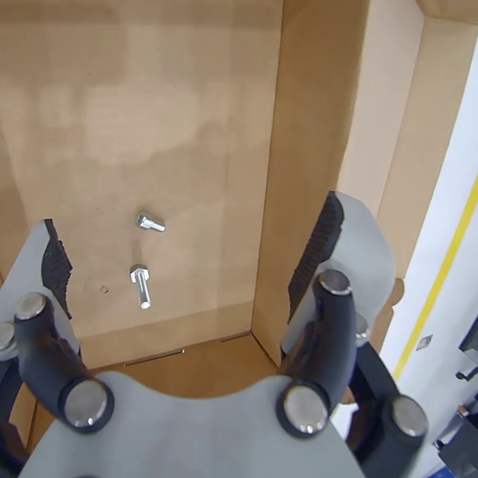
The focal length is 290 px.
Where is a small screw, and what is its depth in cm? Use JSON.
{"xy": [144, 222], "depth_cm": 20.7}
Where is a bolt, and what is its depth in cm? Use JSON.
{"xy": [139, 273], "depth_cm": 22.4}
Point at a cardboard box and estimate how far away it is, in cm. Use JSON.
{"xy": [206, 65], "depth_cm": 18.4}
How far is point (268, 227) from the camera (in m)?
0.24
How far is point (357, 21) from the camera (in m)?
0.14
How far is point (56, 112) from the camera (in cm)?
17.1
